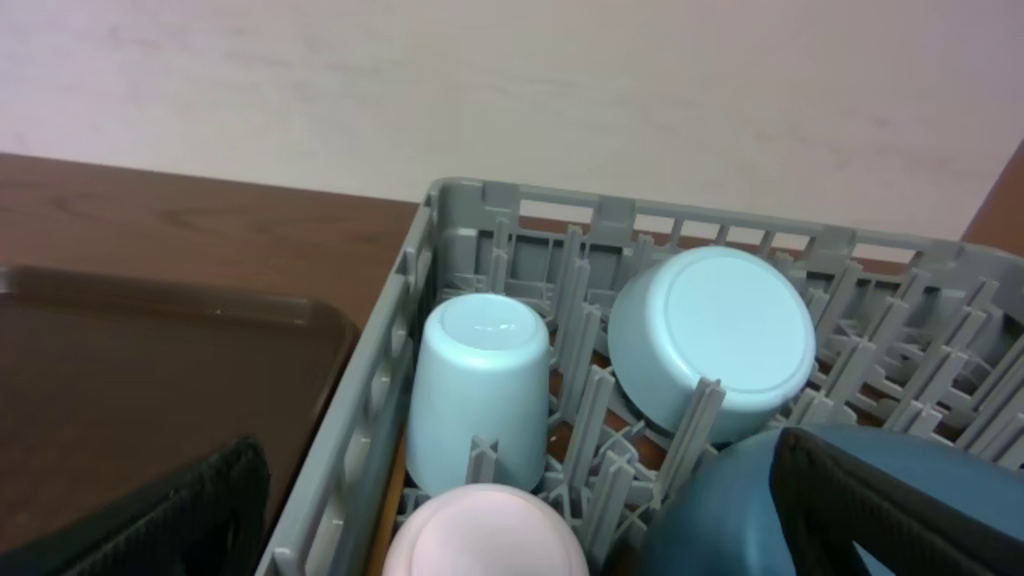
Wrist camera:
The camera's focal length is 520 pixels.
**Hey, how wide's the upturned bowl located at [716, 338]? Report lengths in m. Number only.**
0.113

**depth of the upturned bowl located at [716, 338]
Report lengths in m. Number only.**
0.278

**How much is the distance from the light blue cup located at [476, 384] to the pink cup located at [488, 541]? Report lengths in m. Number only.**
0.078

